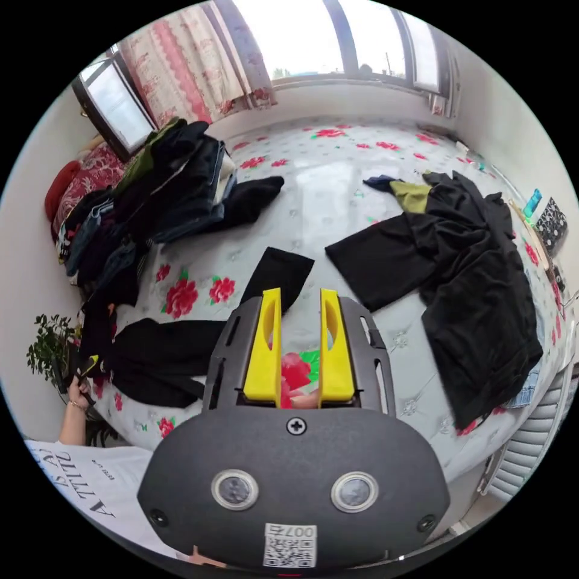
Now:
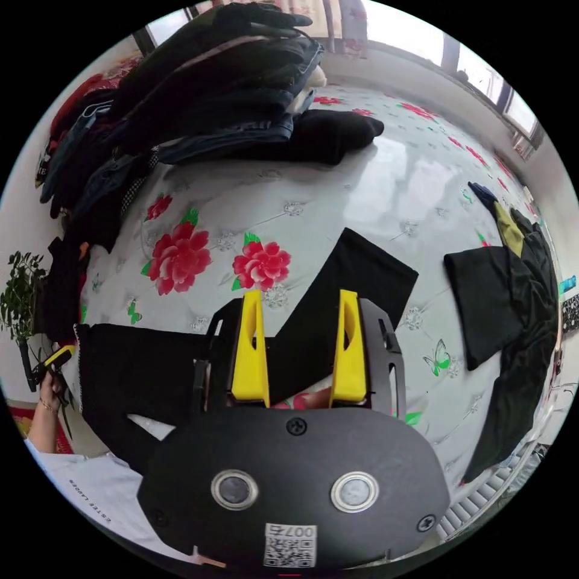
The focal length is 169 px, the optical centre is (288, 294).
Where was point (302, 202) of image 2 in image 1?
[239, 251]
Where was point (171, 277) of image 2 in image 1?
[179, 309]
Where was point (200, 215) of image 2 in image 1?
[189, 272]
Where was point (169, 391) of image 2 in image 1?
[184, 371]
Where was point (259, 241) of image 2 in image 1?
[219, 279]
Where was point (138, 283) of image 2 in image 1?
[160, 319]
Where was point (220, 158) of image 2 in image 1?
[193, 235]
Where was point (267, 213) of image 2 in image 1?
[222, 263]
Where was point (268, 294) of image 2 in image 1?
[227, 302]
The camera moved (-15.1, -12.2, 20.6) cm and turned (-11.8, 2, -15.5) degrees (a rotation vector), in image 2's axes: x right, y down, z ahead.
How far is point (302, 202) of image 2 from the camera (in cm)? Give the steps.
Match in image 1: (239, 251)
Lens distortion: too large to triangulate
Depth ≈ 28.5 cm
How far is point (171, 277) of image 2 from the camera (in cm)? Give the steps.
Match in image 1: (179, 309)
Lens distortion: too large to triangulate
Depth ≈ 27.6 cm
